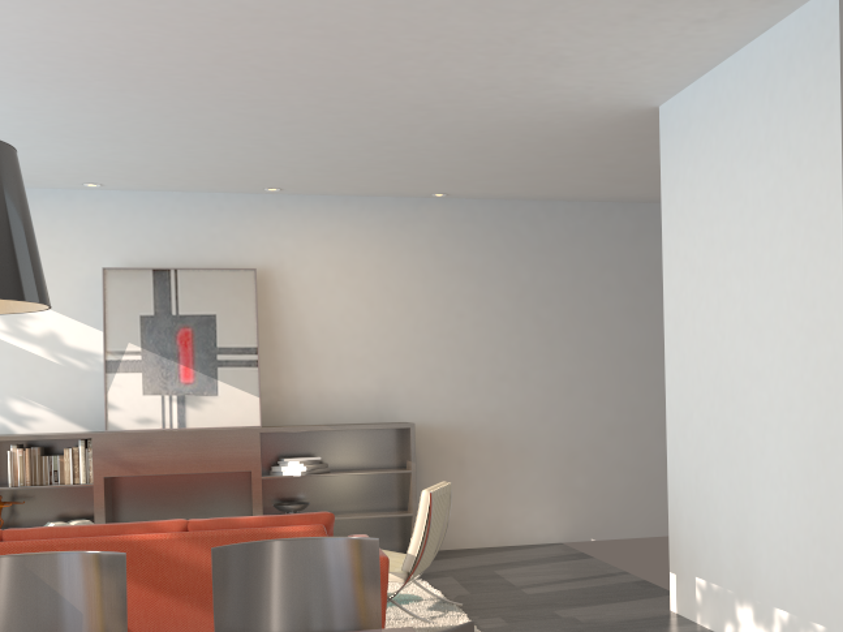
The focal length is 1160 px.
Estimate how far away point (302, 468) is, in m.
9.52
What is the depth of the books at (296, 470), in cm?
954.2
